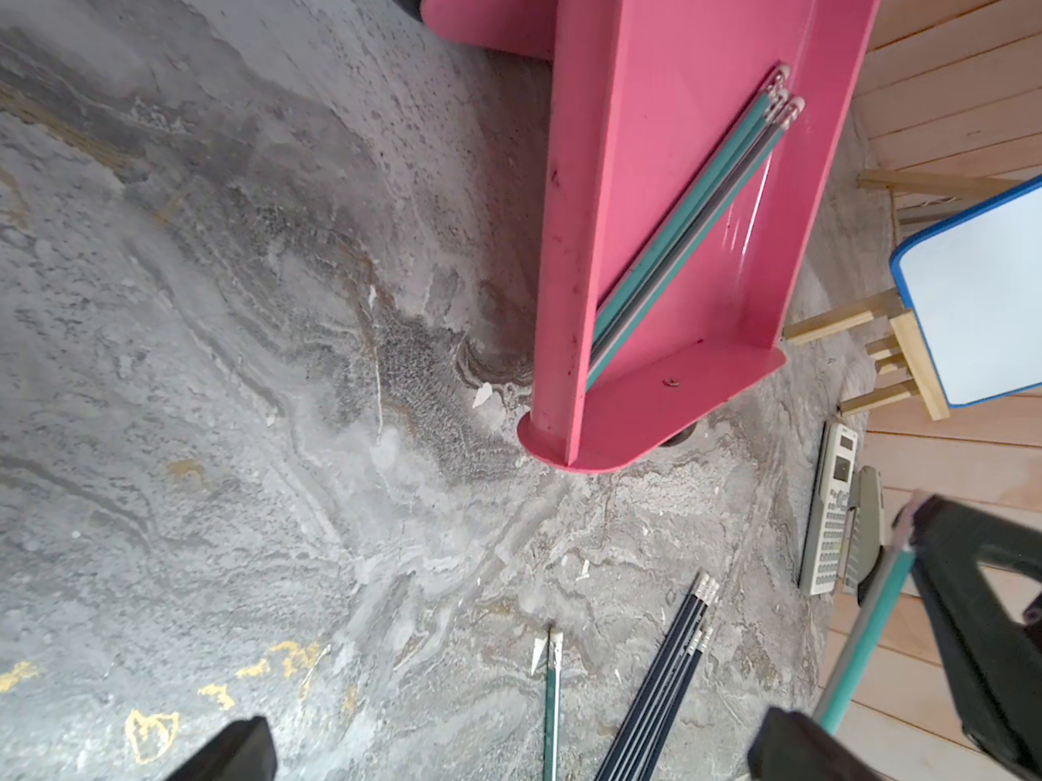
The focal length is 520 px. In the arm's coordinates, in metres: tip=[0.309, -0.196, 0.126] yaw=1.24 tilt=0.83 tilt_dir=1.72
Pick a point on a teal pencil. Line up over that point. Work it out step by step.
Teal pencil: at (556, 636)
Spot straight below the gripper: (284, 569)
Error right in the image ≈ 0.132 m
Error up in the image ≈ -0.067 m
Image right, in the arm's axes = (cos(yaw), sin(yaw)) = (cos(1.24), sin(1.24)) = (0.325, 0.946)
Image up, in the arm's axes = (-sin(yaw), cos(yaw)) = (-0.946, 0.325)
Move = error right × image right + error up × image up = 0.132 × (0.325, 0.946) + (-0.067) × (-0.946, 0.325) = (0.106, 0.103) m
Target = tip + move = (0.309, -0.196) + (0.106, 0.103) = (0.415, -0.093) m
Distance to move = √(0.106² + 0.103²) = 0.148 m
Lined up before moving (within 0.02 m)? 0.148 ≥ 0.02, so no
